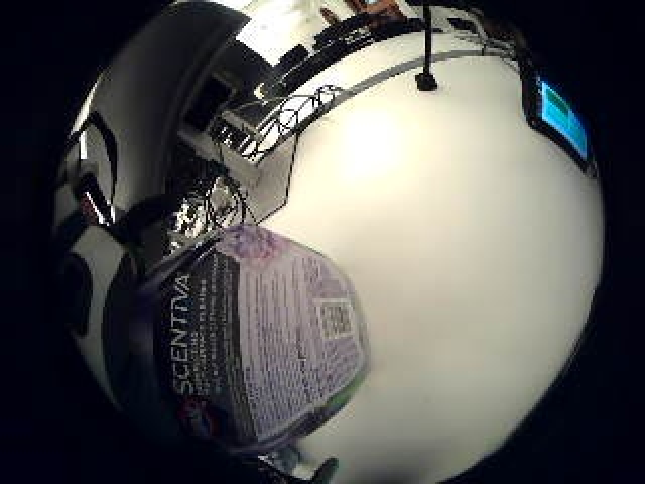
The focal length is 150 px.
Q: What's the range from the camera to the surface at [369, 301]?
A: 12.1 cm
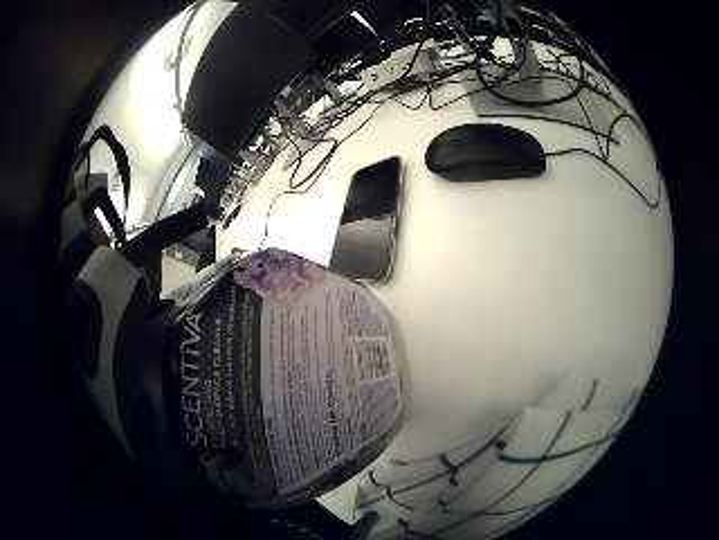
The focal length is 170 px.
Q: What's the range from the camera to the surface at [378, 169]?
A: 20.5 cm
